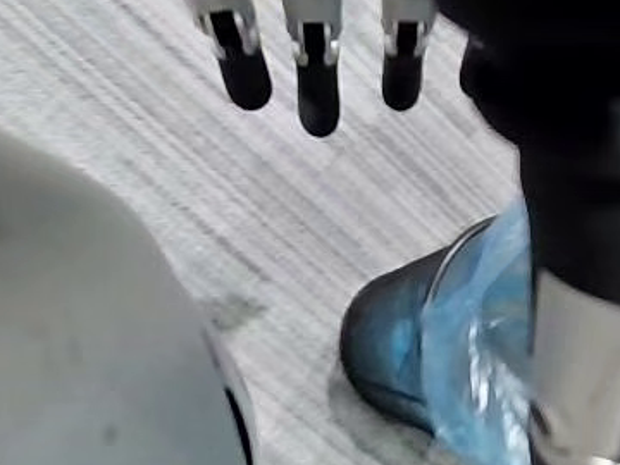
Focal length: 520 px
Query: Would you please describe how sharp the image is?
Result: Somewhat soft and blurry.
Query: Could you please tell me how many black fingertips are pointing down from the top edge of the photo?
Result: There are three black fingertips pointing down from the top edge.
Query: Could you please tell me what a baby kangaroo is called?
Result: A baby kangaroo is called a joey.
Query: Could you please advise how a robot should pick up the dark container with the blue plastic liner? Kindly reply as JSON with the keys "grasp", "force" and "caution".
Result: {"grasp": "hold the rim or the sides of the container", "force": "gentle but firm", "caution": "avoid snagging or tearing the thin blue liner"}
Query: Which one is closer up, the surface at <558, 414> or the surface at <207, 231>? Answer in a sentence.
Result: Between the surface at <207, 231> and the surface at <558, 414>, the nearer to the camera turns out to be the surface at <558, 414>.
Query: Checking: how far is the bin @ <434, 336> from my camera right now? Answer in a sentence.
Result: The bin @ <434, 336> appears at a camera distance of 14 in.
